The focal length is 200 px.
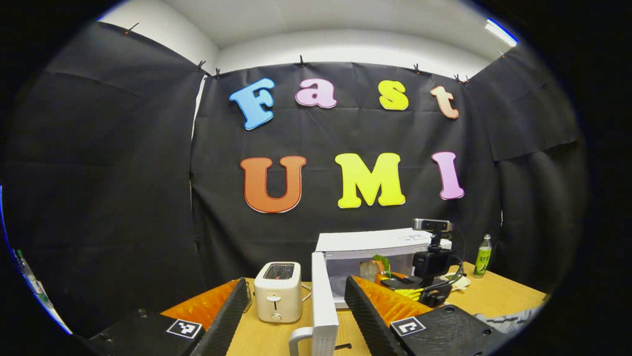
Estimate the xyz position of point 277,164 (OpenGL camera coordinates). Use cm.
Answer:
(-17.8, 7.1, -89.5)

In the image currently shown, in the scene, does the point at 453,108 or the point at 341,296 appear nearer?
the point at 341,296

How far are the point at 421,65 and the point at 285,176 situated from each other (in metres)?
1.383

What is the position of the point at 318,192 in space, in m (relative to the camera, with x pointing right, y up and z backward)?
(0.012, -0.074, -0.885)

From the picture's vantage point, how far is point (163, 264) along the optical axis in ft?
1.814

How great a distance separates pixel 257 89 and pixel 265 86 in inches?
1.95

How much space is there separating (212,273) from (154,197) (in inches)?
19.69

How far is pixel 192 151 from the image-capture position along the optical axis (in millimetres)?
852

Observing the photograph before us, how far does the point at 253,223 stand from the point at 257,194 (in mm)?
150

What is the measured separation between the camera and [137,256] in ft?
1.483

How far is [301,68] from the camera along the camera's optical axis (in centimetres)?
103.9

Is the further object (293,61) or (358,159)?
(293,61)

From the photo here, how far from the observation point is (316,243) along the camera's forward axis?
0.825m

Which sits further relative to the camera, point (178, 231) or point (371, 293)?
point (178, 231)

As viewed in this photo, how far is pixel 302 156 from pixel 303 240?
0.442 m

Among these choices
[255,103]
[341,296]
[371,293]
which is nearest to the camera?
[371,293]

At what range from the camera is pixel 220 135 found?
894 mm

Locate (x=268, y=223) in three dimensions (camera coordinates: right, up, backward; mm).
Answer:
(-212, -226, -831)

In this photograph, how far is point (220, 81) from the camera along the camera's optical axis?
978mm

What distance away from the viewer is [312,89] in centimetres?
100.2

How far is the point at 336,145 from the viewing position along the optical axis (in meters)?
0.946

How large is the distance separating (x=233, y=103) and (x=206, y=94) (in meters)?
0.207

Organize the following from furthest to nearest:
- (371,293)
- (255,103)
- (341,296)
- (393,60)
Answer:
(393,60) > (255,103) > (341,296) > (371,293)
